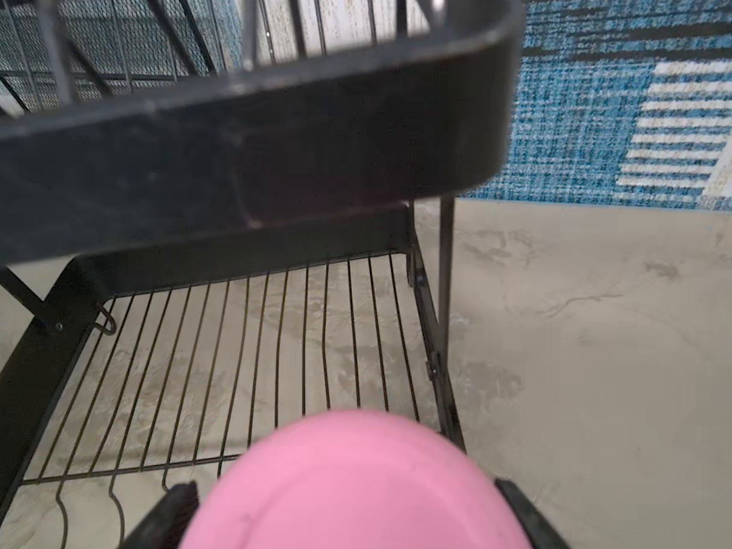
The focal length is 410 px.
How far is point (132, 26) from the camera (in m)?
0.388
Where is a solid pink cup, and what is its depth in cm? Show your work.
Pixel: (357, 538)
Opposite edges: (187, 529), (521, 529)
Size in pixels = 521 - 187 = 334 px
Actual size: about 5.5 cm
Depth = focal length * actual size / size in pixels = 410 * 5.5 / 334 = 6.8 cm
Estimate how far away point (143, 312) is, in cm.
36.7
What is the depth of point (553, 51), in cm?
33.1
